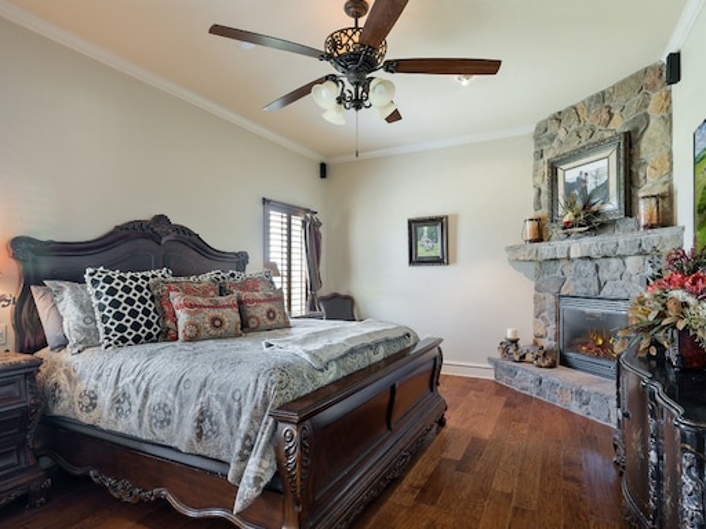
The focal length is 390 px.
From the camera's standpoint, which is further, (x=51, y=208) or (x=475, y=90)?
(x=475, y=90)

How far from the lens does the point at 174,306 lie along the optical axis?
2.58 metres

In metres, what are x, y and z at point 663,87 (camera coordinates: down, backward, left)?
(-1.42, -3.16, -2.49)

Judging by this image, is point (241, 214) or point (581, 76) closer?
point (581, 76)

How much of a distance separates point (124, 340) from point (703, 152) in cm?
349

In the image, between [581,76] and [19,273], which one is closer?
[19,273]

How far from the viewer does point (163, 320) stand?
258 cm

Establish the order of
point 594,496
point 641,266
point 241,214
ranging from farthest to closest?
1. point 241,214
2. point 641,266
3. point 594,496

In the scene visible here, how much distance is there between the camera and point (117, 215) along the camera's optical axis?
10.3 ft

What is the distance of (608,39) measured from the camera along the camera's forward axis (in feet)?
9.40

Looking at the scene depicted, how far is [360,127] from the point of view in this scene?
4550 millimetres

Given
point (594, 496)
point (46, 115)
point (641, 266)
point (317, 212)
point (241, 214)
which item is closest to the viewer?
point (594, 496)

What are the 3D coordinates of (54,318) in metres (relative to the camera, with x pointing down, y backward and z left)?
(0.35, -2.47, 1.89)

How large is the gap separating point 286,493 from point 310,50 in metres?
2.18

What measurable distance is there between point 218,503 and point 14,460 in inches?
49.2

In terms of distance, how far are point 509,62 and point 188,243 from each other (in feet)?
10.3

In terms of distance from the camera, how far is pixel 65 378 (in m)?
2.22

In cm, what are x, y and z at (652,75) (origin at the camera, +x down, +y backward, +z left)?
(-155, -324, -246)

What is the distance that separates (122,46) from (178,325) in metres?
2.15

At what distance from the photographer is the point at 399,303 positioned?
17.4 ft

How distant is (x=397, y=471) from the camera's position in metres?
2.37

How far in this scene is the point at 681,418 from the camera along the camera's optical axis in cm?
111

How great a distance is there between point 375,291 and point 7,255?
3.93 meters
